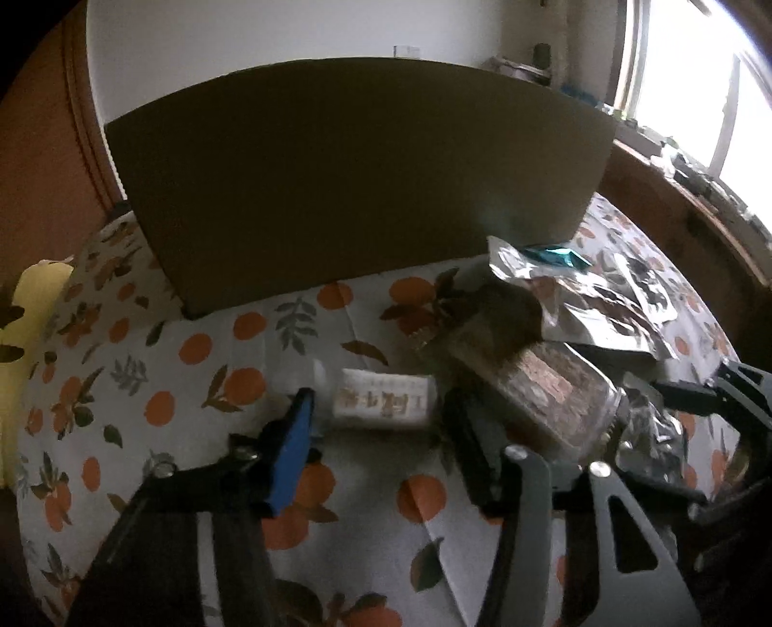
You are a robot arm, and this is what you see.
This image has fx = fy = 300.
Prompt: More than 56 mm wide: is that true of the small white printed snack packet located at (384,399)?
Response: No.

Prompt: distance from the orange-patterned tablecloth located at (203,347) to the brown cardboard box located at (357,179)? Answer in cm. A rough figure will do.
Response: 12 cm.

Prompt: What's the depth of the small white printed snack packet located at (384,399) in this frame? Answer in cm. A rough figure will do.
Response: 11 cm.

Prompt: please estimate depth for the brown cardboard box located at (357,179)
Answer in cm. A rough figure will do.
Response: 13 cm.

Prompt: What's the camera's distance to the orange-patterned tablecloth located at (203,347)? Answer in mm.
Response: 142 mm.

